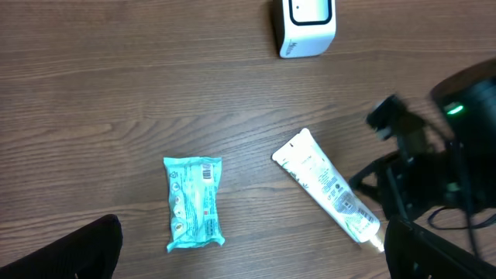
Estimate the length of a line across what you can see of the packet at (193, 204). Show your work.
Physical span ≈ 12.7 cm
Opposite edges: (192, 157), (195, 247)
Span in the image = √((195 - 192)² + (247 - 157)²) = 90 px
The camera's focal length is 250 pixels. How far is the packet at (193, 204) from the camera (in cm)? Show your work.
Distance = focal length × physical span / span in the image = 250 × 12.7 / 90 = 35.3 cm
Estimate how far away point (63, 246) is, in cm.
7.0
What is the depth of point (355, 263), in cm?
40.2
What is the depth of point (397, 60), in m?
0.493
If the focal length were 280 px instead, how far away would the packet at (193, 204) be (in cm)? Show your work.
Distance = focal length × physical span / span in the image = 280 × 12.7 / 90 = 39.5 cm
